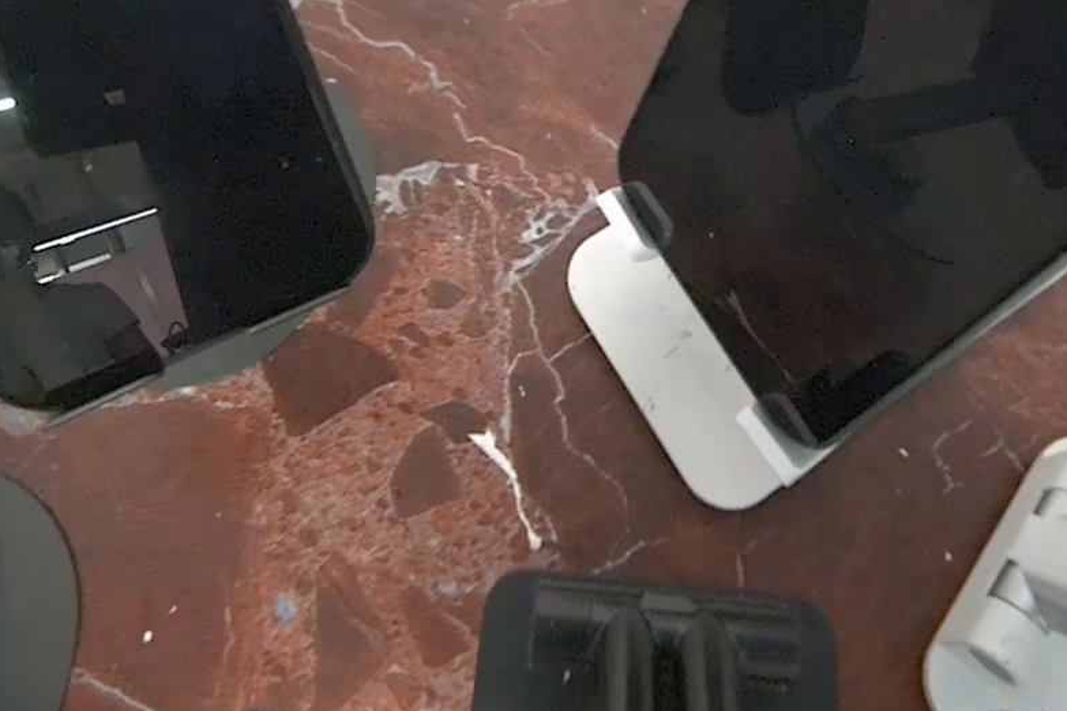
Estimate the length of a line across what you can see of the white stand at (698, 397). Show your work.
Real size ~ 6.5 cm
Edges: (578, 249), (775, 491)
Apparent size = sqrt((775 - 578)**2 + (491 - 249)**2) = 312 px
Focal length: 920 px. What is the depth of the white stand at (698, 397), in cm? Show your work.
Depth = focal length * real size / apparent size = 920 * 6.5 / 312 = 19.2 cm
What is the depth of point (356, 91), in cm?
23.4
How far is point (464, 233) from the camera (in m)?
0.22
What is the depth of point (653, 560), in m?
0.19
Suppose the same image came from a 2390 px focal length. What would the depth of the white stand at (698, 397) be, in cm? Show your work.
Depth = focal length * real size / apparent size = 2390 * 6.5 / 312 = 49.8 cm
